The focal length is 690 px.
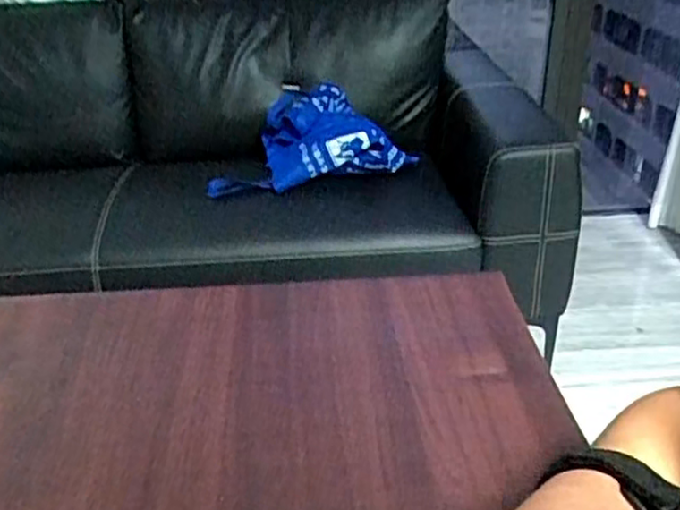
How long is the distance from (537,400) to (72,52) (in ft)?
5.88

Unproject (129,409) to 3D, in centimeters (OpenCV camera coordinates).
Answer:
(-15.2, 11.1, 49.3)

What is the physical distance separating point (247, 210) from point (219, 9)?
2.445 ft

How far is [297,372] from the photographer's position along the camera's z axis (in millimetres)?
525

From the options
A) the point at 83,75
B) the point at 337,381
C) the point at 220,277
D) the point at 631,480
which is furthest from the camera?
the point at 83,75

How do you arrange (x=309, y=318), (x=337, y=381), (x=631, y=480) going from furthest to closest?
(x=309, y=318), (x=337, y=381), (x=631, y=480)

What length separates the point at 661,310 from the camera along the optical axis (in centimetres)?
188.6

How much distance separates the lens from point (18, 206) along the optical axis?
6.914 feet

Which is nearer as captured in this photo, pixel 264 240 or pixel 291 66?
pixel 264 240

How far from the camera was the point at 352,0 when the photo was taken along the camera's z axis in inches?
73.36

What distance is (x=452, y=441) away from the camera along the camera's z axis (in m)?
0.45

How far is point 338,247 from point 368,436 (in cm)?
104.5

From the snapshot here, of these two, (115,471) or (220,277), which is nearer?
(115,471)

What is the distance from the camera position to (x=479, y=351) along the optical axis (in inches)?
21.04

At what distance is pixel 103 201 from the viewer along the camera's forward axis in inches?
83.83

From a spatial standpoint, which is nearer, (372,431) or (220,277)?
(372,431)

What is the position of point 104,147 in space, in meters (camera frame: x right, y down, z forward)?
(-0.695, -0.318, 2.019)

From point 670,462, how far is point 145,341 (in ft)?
1.29

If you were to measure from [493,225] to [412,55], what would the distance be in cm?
50.5

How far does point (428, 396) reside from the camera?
0.49 m

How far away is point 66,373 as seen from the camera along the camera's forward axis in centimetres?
53.4

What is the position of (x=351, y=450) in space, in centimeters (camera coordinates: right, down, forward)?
(0.7, 12.7, 45.1)

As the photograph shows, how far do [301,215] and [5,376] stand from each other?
1.12 m
